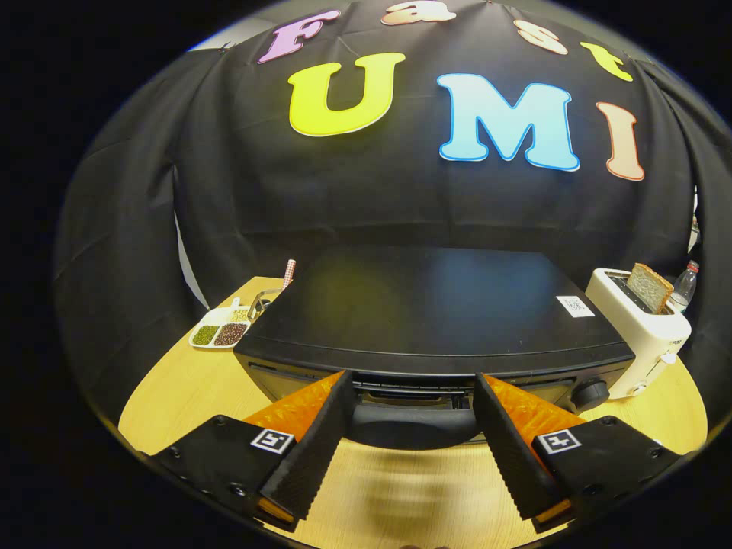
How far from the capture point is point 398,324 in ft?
0.59

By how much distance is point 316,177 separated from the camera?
551mm

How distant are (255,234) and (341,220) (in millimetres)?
269

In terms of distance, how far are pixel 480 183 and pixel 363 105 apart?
0.36 metres

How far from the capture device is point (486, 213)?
19.98 inches

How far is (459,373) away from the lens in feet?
0.42

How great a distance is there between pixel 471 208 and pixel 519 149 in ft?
0.71

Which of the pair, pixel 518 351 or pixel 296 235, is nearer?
pixel 518 351

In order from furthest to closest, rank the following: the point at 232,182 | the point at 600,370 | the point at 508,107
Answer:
the point at 232,182 → the point at 508,107 → the point at 600,370

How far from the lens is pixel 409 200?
21.03 inches

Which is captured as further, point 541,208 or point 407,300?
point 541,208

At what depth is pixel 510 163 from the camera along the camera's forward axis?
17.36 inches

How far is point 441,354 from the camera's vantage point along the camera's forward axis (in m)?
0.15

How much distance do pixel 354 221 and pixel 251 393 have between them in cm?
47.3

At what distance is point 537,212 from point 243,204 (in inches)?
30.92

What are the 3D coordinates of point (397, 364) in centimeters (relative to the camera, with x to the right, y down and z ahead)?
(1.8, 6.4, 14.4)

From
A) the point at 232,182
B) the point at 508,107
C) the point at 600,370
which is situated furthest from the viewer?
the point at 232,182

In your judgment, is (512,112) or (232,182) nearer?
(512,112)

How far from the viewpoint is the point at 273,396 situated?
19.3 centimetres

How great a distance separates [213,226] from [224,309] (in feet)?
1.14

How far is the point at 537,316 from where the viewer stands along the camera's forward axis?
0.16 m

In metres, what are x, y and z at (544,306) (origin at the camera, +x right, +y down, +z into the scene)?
(0.156, 0.033, 0.175)

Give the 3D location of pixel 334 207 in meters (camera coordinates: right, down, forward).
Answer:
(-0.082, -0.184, 0.575)
